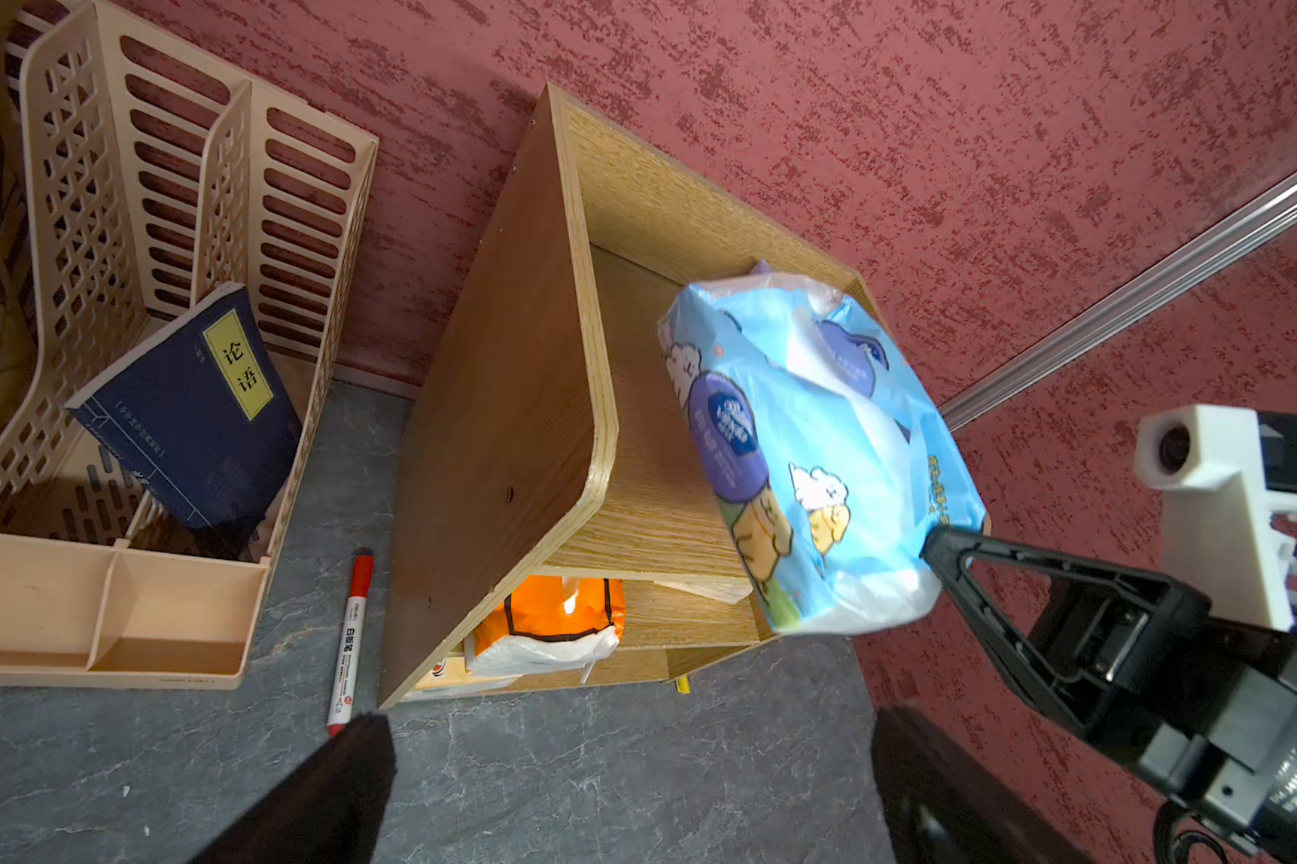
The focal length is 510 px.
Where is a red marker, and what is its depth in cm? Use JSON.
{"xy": [346, 637], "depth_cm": 44.8}
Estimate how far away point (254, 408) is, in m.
0.429
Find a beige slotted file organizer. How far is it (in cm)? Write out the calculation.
Location: (45, 585)
Edge pixels: (82, 685), (200, 50)
Size in pixels = √((200 - 82)² + (685 - 50)²) = 646 px
Actual size ≈ 40.3 cm
Distance from the camera = focal length · actual size / size in pixels = 510 · 40.3 / 646 = 31.8 cm
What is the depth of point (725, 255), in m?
0.425
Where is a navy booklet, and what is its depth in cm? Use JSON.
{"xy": [190, 412], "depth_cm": 37.0}
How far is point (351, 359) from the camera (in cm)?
61.1
